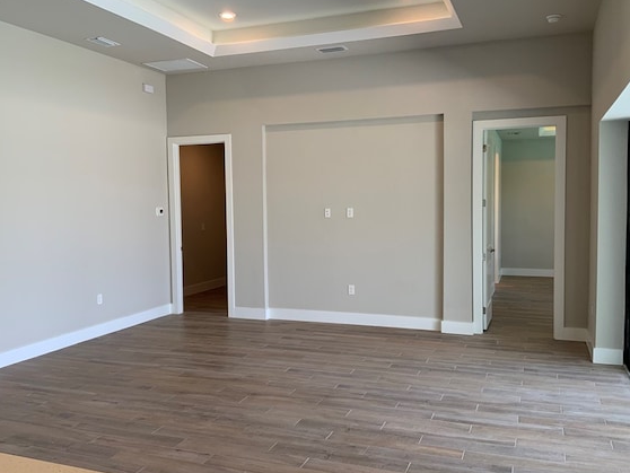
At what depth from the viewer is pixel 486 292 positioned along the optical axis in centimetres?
622

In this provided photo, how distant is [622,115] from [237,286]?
15.0 feet

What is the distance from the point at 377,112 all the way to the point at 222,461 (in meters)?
4.25

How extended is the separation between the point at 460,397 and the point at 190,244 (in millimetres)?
5638

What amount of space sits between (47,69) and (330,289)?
12.6 feet

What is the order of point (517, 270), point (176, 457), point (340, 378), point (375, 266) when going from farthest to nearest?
point (517, 270), point (375, 266), point (340, 378), point (176, 457)

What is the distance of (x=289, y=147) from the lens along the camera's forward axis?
6.75 meters

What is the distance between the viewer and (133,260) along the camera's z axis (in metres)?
6.66

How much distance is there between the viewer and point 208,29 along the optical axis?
20.1 feet

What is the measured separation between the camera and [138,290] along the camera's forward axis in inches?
266

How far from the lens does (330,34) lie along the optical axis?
5684mm

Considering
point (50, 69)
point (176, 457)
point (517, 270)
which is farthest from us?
point (517, 270)

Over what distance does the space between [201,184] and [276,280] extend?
2882 millimetres

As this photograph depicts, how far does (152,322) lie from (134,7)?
366 centimetres

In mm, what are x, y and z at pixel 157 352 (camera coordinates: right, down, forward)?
(-1547, 1141, 5457)

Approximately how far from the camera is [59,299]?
558 cm

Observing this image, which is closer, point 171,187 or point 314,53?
point 314,53

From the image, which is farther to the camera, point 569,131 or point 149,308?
point 149,308

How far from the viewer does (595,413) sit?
381cm

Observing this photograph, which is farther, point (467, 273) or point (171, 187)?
point (171, 187)

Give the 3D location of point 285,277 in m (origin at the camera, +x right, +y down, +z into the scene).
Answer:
(-0.37, 0.50, 6.90)

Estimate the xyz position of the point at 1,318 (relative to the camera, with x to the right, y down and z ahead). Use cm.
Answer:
(-281, 74, 496)

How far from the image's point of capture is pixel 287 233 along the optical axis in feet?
22.4
